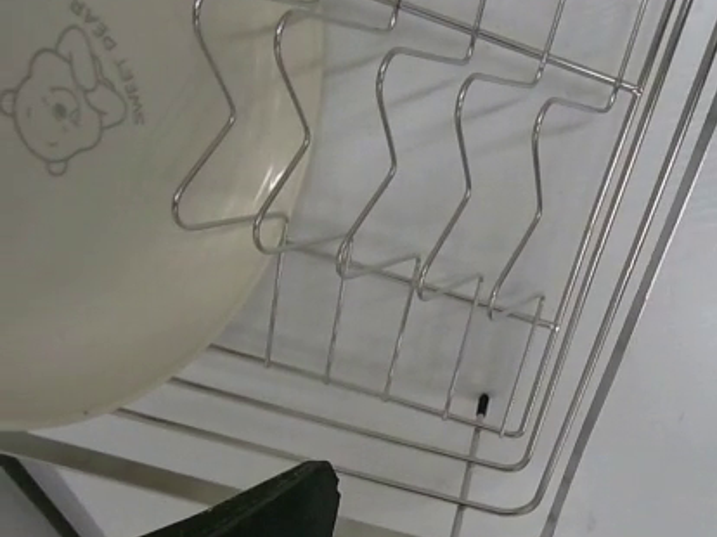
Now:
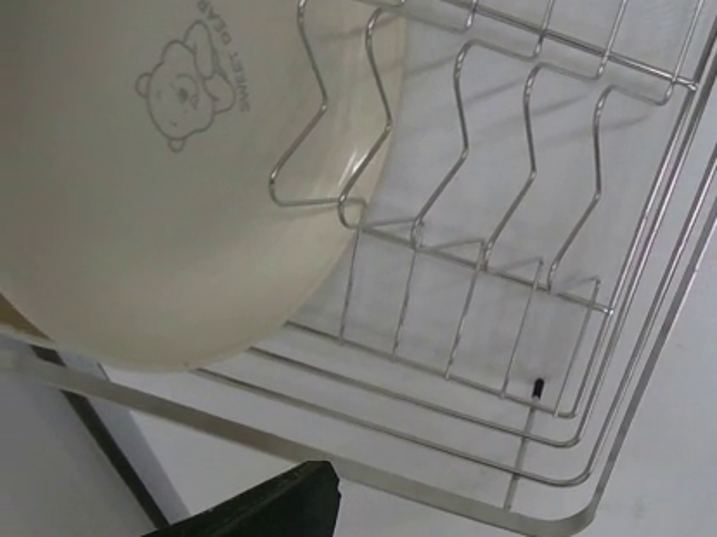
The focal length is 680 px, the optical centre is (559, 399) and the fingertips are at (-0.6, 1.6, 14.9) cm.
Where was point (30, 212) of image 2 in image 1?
out of view
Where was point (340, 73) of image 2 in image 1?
[250, 76]
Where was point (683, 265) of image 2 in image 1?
[633, 278]
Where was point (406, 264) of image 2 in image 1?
[335, 278]
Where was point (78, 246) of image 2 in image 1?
out of view
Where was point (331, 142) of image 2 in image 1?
[244, 152]
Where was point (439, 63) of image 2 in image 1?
[362, 61]
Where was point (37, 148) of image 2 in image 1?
out of view
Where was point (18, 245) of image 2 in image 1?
out of view
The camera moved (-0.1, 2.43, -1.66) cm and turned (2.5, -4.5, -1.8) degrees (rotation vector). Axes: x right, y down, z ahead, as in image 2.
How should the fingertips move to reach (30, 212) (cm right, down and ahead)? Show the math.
In image 1: out of view, so can't triangulate
Estimated depth ~ 18.3 cm
Right of the camera ~ -14.4 cm
Down from the camera ~ -5.1 cm
Offset = (right, down, depth) - fingertips = (-14.4, -5.1, 18.3) - (-0.6, 1.6, 14.9) = (-13.8, -6.7, 3.4) cm
Between the fingers? no
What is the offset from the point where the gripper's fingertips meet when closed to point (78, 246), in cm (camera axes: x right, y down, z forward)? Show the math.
In image 1: out of view, so can't triangulate
Estimated depth ~ 20.8 cm
Right of the camera ~ -14.9 cm
Down from the camera ~ -4.7 cm
Offset = (right, down, depth) - fingertips = (-14.9, -4.7, 20.8) - (-0.6, 1.6, 14.9) = (-14.3, -6.3, 5.9) cm
Between the fingers? no
